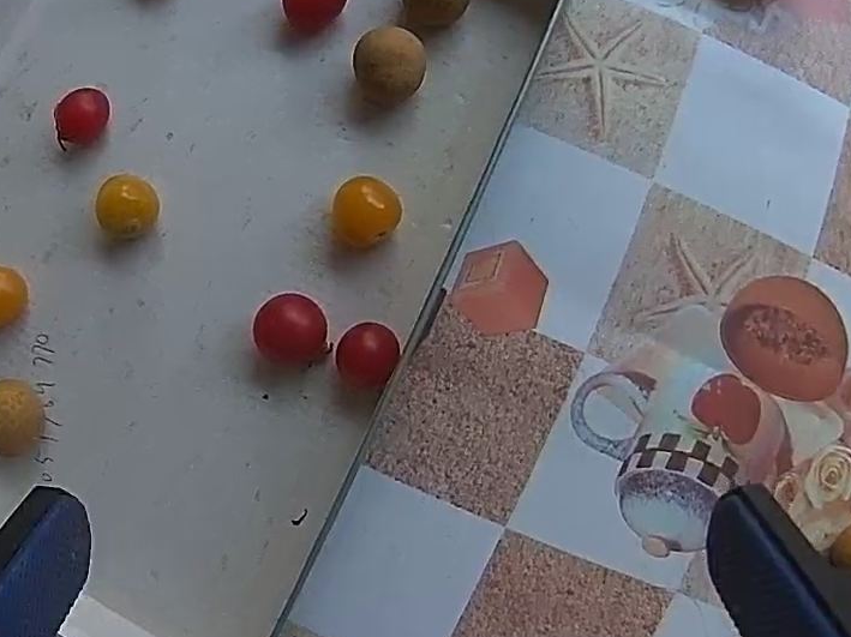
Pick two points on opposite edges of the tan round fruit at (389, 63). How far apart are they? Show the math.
Real size ≈ 2.6 cm
Edges: (389, 25), (389, 104)
Size in the image = 104 − 25 = 79 px
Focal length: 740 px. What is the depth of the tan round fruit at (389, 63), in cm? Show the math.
Distance = focal length × real size ÷ size in the image = 740 × 2.6 ÷ 79 = 24.4 cm
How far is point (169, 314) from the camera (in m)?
0.245
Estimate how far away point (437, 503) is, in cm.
23.7
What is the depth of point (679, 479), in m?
0.231
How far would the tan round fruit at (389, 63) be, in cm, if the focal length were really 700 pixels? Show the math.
Distance = focal length × real size ÷ size in the image = 700 × 2.6 ÷ 79 = 23.0 cm
